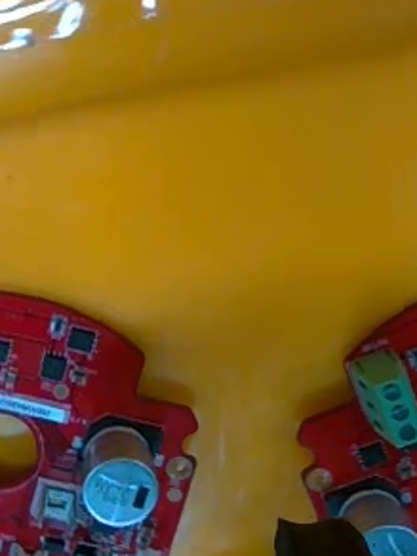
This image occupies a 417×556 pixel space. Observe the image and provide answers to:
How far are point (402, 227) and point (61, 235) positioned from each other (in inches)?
2.91

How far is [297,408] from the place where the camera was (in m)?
0.18

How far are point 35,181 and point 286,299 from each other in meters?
0.06

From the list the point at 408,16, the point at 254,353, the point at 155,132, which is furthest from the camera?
the point at 254,353

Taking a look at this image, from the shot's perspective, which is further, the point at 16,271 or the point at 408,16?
the point at 16,271

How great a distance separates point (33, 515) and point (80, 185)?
0.08 m

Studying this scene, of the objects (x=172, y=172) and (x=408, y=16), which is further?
(x=172, y=172)

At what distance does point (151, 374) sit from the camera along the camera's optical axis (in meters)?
0.18

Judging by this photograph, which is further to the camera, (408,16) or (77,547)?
(77,547)

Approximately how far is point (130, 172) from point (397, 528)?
3.74 inches

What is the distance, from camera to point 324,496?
0.19 m

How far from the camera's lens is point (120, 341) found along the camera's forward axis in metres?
0.17

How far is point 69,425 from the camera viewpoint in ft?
0.57

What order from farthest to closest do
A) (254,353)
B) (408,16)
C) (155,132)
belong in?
(254,353) → (155,132) → (408,16)

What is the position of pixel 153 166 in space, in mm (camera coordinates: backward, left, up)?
(-155, 12, 23)

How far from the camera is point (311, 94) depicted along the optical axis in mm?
153

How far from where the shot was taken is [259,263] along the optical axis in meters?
0.17

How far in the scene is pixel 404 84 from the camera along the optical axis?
15.5 cm

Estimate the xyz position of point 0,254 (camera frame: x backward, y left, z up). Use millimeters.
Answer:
(-159, 45, 5)

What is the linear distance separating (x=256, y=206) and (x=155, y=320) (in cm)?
3.4

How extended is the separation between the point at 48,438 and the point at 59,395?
0.038ft

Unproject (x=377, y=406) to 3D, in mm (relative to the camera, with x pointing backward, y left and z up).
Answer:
(-171, -36, -27)

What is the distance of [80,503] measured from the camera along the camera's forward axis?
0.18 metres
